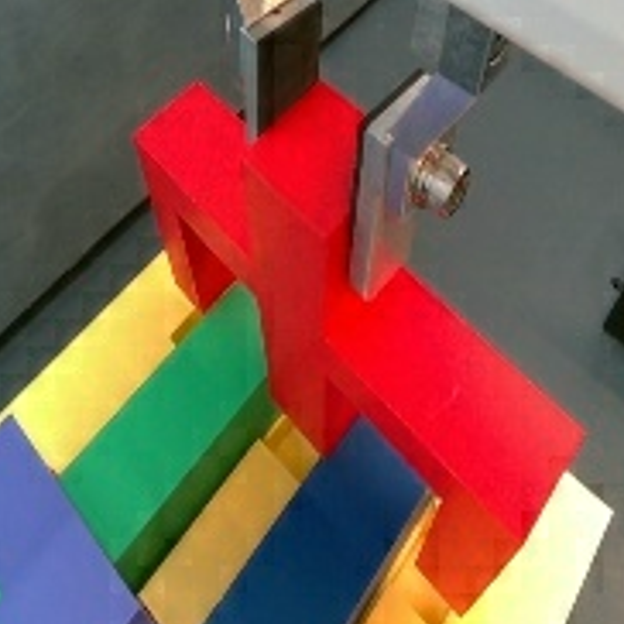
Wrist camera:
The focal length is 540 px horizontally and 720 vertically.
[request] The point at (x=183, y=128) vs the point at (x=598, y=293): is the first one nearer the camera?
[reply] Yes
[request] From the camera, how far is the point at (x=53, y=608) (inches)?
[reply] About 5.4 inches
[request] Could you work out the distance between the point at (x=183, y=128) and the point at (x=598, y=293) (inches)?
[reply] About 10.9 inches
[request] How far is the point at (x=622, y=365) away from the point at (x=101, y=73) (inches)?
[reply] About 14.0 inches
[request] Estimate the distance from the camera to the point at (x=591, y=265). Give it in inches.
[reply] About 14.1 inches
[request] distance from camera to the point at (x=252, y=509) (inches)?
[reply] About 8.9 inches
